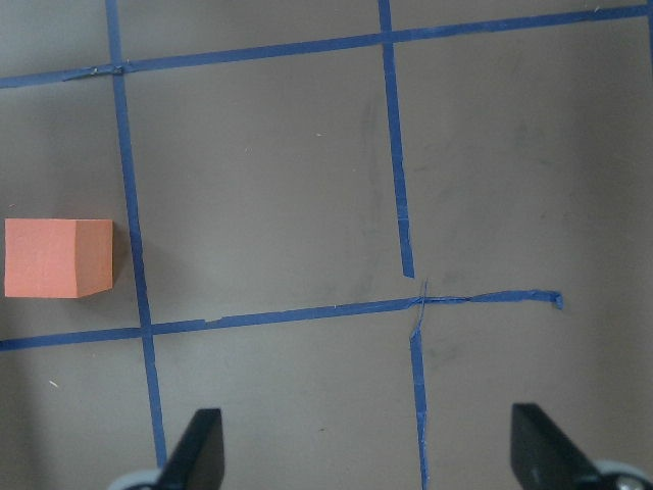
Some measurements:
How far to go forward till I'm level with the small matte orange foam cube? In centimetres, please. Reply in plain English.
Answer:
Counting only the direction the gripper points, the small matte orange foam cube is ahead of the jaw tips by 21.2 cm.
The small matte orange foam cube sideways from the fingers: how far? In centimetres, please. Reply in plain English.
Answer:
To be in line with the small matte orange foam cube, the fingertips should slide 22.8 cm left.
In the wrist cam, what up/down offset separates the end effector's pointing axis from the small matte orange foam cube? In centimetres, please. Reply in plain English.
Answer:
For the arm to point straight at the small matte orange foam cube, its up/down shift in the gripper's own frame is 2.7 cm up.
